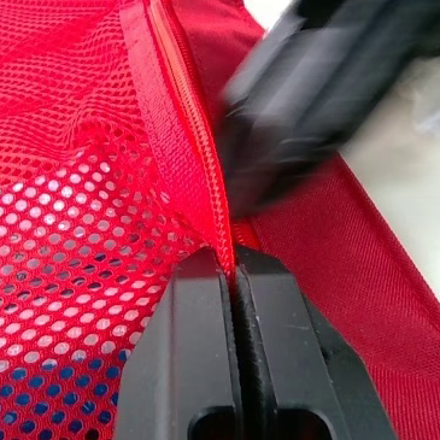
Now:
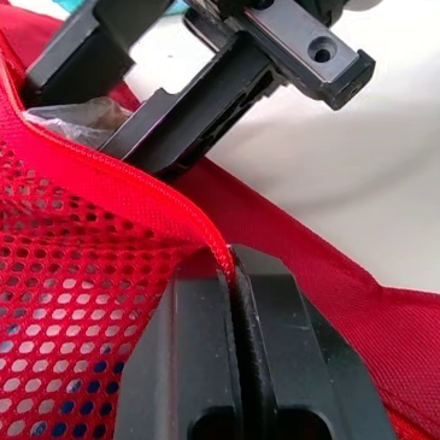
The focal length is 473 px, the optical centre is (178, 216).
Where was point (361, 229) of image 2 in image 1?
out of view
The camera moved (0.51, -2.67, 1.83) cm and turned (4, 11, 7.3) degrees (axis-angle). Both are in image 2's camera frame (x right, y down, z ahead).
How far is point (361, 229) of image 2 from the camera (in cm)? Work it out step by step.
In image 1: out of view, so can't triangulate
Depth by eye ≈ 15.0 cm
